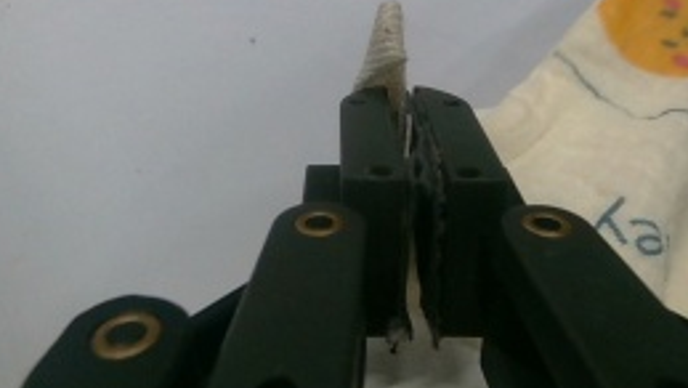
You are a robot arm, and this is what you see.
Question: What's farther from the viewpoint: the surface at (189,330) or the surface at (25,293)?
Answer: the surface at (25,293)

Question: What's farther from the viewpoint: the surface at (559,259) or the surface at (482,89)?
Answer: the surface at (482,89)

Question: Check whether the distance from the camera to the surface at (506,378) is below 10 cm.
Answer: yes

